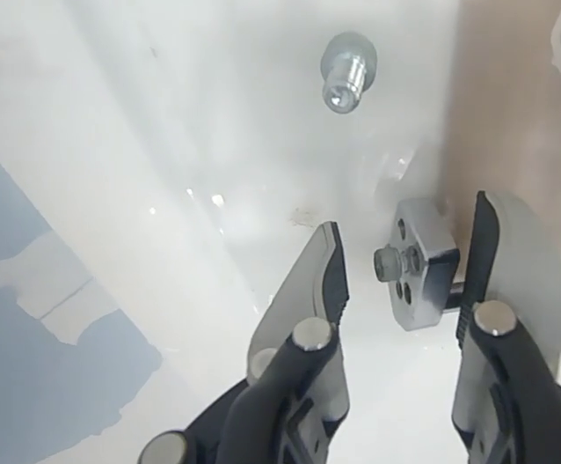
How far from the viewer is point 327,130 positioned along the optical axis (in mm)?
113

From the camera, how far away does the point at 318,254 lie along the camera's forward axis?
11.1 cm

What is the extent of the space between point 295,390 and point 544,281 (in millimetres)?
59

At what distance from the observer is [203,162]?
129 millimetres

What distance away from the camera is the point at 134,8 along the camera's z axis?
0.102m

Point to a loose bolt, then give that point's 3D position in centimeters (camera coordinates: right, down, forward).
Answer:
[345,79], at (1.4, -3.2, 8.6)

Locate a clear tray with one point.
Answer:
[76, 1]

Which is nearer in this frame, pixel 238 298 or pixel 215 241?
pixel 215 241

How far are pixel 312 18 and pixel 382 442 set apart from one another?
0.815ft

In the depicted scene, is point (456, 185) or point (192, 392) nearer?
point (456, 185)

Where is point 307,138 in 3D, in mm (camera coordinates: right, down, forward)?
(8, -26, 116)

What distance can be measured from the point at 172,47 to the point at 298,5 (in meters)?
0.033

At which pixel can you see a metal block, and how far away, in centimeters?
[417,269], 10.8 centimeters

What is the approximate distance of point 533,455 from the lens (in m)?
0.057

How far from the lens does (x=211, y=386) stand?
227mm

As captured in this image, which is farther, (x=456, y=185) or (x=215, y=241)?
(x=215, y=241)

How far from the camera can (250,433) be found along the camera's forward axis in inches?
2.85

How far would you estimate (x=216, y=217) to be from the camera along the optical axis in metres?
0.143

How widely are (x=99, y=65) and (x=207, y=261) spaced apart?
2.80 inches

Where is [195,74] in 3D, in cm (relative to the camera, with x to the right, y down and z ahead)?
(-2.0, -3.9, 11.0)
